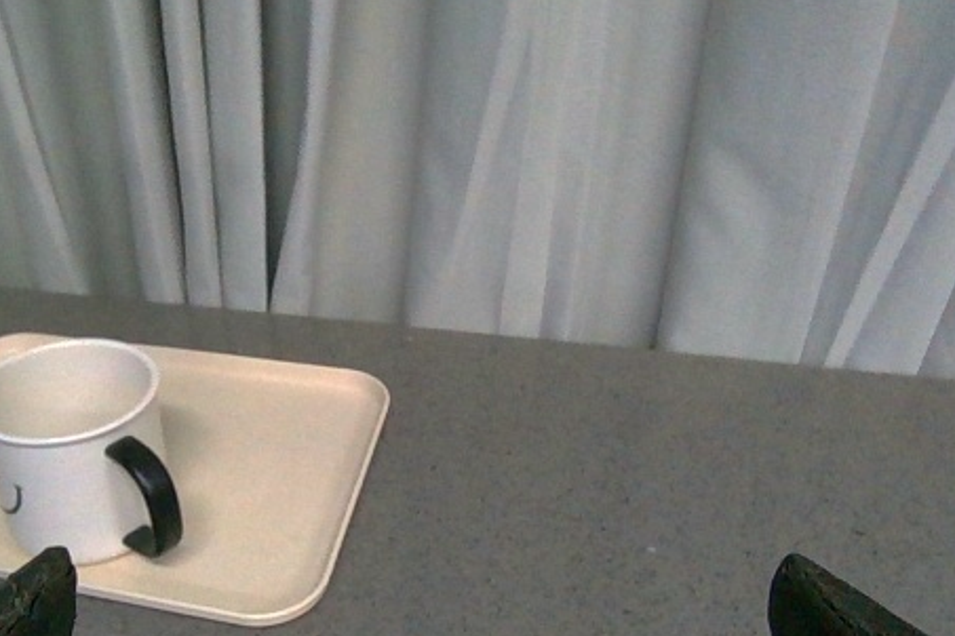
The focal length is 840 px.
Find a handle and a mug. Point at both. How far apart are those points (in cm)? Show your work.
Handle: pixel (131, 453), depth ≈ 39.3 cm
Mug: pixel (66, 415), depth ≈ 46.1 cm
Offset in the image plane ≈ 5.6 cm
Depth offset = 46.1 − 39.3 = 6.8 cm
Straight-line distance = √(offset in the image plane² + depth offset²) = √(5.6² + 6.8²) = 8.8 cm
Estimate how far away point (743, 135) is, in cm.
51.2
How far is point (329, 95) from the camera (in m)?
0.57
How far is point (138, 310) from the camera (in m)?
0.69
